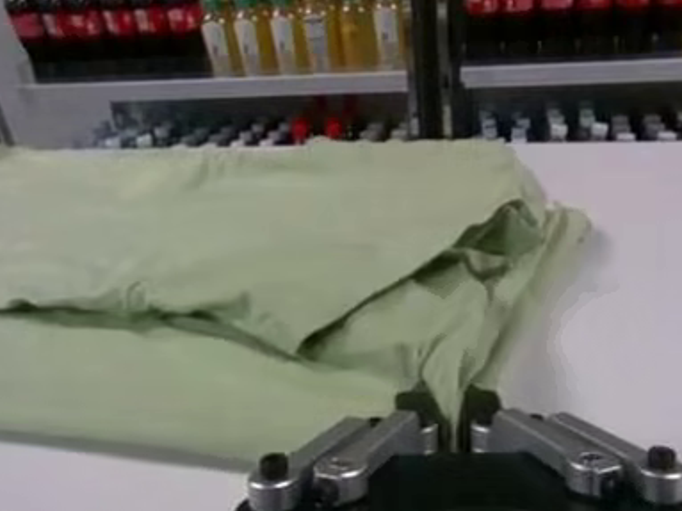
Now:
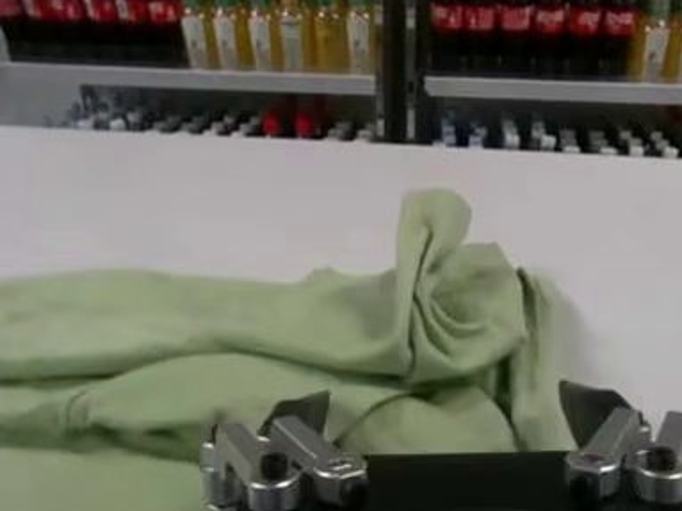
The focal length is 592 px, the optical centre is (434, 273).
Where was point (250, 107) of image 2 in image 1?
[278, 114]
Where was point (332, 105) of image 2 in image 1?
[362, 106]
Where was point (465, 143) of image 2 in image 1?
[507, 136]
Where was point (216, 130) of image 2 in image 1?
[244, 140]
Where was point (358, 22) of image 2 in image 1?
[385, 13]
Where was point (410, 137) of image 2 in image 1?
[447, 134]
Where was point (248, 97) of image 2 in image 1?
[275, 103]
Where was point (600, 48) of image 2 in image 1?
[654, 22]
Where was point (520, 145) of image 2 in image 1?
[568, 135]
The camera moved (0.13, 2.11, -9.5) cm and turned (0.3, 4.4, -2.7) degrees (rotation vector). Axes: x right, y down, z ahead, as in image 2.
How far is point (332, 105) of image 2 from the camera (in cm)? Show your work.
Match in image 1: (362, 106)
Lens distortion: small
Corrected for the turn = (362, 106) rotated by (-0.3, -4.4, 2.7) degrees = (324, 103)
Shift in x = 324 − 332 = -8 px, too small to triangulate
Estimated depth ≈ 149.4 cm
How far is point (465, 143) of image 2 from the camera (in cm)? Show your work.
Match in image 1: (507, 136)
Lens distortion: small
Corrected for the turn = (507, 136) rotated by (-0.3, -4.4, 2.7) degrees = (467, 143)
Shift in x = 467 − 465 = 2 px, too small to triangulate
Estimated depth ≈ 138.3 cm
